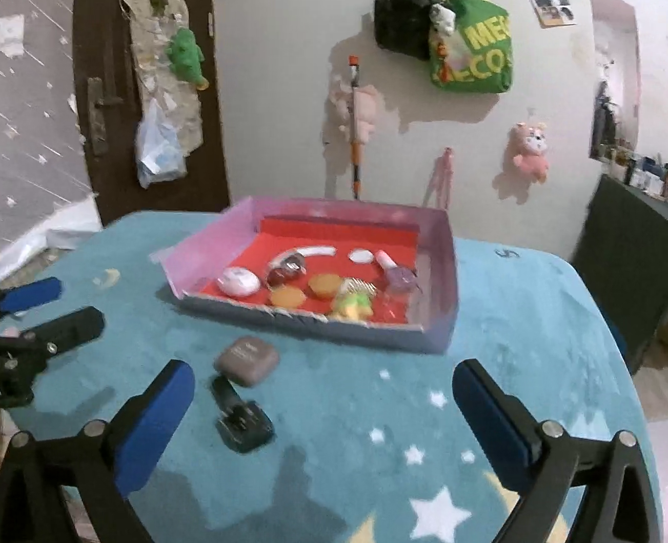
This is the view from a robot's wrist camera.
Question: Who's farther from the camera here, the blue mat at pixel (424, 378) or the dark door at pixel (106, 69)? Answer in a sentence.
Answer: Given the blue mat at pixel (424, 378) and the dark door at pixel (106, 69), the farther one from the lens is the dark door.

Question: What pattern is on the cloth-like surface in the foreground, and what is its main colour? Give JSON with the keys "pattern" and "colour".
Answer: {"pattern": "stars and moons", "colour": "blue"}

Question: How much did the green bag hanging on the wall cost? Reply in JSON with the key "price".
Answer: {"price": "can't tell from the photo"}

Question: As seen in the photo, which lies farther from the camera: the spot at pixel (396, 272) or the pink box at pixel (321, 326)? Answer in a sentence.
Answer: Of the spot at pixel (396, 272) and the pink box at pixel (321, 326), the one farther from the camera is the spot at pixel (396, 272).

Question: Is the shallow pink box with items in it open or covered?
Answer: The pink box is open at the top.

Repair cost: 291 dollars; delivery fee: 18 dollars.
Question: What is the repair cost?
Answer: The repair cost is 291 dollars.

